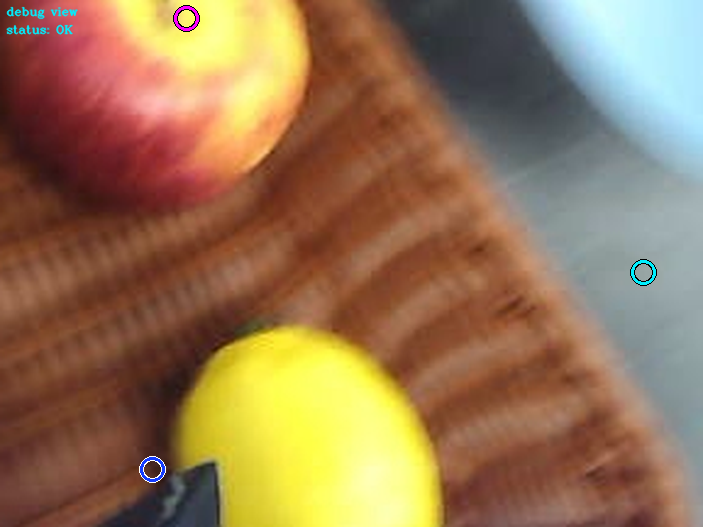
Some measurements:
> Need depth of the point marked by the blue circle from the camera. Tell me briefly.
11.7 inches or so.
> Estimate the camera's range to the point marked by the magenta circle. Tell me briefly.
10.7 inches or so.
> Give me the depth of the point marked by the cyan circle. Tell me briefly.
About 15.2 inches.
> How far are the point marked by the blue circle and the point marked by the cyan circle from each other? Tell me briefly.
About 7.3 inches apart.
